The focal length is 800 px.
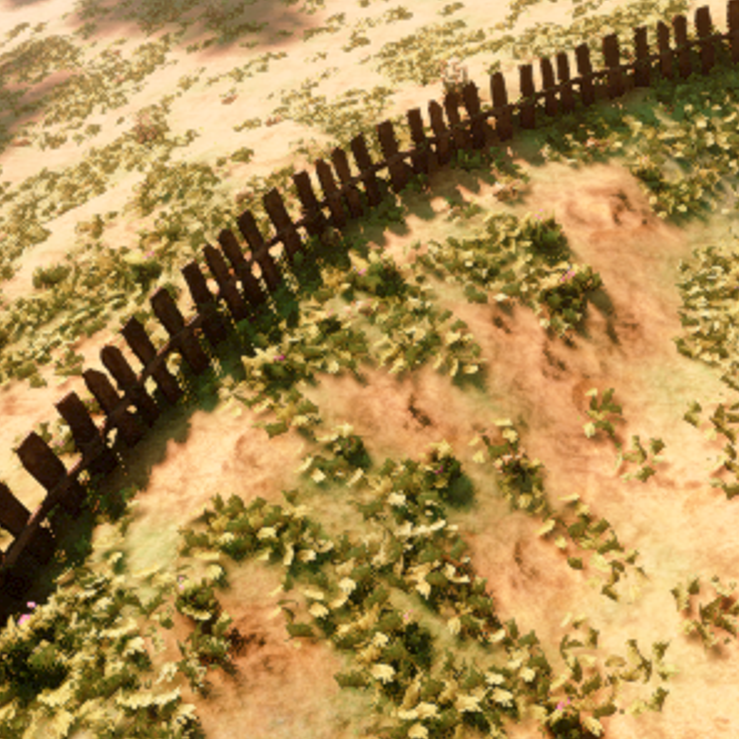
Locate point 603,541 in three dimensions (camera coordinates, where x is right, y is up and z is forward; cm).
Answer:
(295, -209, 1000)

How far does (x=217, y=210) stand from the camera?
564 inches

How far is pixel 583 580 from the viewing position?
9.77 meters

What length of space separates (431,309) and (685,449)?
13.3 feet

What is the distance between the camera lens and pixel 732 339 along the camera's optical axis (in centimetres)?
1137

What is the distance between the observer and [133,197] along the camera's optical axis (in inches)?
597

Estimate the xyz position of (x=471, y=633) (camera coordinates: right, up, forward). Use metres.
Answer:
(1.18, -2.86, 9.19)

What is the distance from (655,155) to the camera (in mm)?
13804

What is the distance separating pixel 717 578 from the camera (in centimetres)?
913

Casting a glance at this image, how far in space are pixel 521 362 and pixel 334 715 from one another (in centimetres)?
532

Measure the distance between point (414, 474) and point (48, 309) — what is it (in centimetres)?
676

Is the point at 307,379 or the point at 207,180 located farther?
the point at 207,180

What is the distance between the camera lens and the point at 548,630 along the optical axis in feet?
30.9

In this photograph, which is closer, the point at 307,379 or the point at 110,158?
the point at 307,379

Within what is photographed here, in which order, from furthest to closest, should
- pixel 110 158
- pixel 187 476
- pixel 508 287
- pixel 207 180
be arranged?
pixel 110 158 → pixel 207 180 → pixel 508 287 → pixel 187 476

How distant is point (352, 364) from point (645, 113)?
7995mm

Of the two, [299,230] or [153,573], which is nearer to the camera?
[153,573]

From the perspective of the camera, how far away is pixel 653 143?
45.4ft

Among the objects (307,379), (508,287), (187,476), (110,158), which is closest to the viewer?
(187,476)

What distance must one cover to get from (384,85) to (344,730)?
14.0 meters

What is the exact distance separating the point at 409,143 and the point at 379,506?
22.2 ft

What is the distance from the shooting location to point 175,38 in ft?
87.3

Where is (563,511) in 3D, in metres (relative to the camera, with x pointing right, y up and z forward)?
(2.53, -1.77, 10.33)
